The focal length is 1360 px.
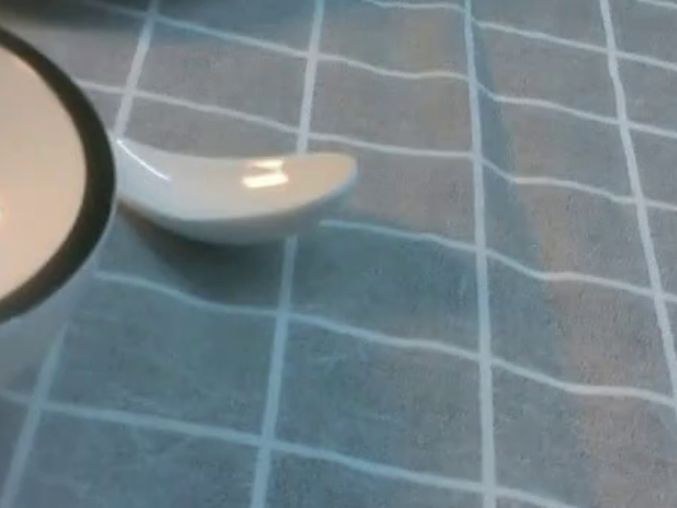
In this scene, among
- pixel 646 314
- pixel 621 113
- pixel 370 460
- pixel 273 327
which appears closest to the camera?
pixel 370 460

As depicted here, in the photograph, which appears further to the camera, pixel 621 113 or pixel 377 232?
pixel 621 113

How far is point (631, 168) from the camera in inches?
15.68

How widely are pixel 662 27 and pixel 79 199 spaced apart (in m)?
0.270

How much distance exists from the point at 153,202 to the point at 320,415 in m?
0.067

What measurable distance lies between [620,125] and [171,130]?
138 millimetres

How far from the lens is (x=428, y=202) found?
36.4cm

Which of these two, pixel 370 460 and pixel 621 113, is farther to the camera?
pixel 621 113

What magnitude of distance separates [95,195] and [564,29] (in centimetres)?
23.5

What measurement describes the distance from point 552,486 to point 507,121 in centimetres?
13.6

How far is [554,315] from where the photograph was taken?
0.341 metres

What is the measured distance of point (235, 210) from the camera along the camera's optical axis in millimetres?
323

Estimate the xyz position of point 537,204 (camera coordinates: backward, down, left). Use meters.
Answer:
(-0.375, -0.013, -0.054)

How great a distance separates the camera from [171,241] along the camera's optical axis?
0.329 metres

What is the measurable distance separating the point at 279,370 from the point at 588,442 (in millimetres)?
73

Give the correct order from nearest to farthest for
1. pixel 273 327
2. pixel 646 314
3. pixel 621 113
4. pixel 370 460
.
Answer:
pixel 370 460
pixel 273 327
pixel 646 314
pixel 621 113

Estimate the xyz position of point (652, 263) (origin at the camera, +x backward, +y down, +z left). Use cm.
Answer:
(-36.7, 0.3, -8.3)

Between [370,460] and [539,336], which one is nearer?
[370,460]

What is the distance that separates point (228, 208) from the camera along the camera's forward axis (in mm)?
324

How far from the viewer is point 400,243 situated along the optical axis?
1.147 ft

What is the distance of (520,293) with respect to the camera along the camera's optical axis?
34.6 cm

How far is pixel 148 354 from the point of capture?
301 mm

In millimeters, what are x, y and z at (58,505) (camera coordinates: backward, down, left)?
(-266, 50, 55)
